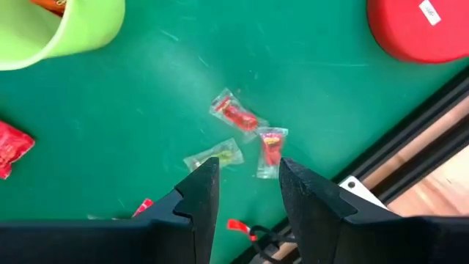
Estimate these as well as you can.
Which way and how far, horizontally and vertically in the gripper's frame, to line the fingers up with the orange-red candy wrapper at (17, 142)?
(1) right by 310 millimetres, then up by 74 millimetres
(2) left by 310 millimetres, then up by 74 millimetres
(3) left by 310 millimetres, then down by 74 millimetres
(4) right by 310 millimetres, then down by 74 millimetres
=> (3) left by 310 millimetres, then down by 74 millimetres
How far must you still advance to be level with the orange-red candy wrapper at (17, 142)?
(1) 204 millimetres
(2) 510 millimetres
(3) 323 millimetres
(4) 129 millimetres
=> (1) 204 millimetres
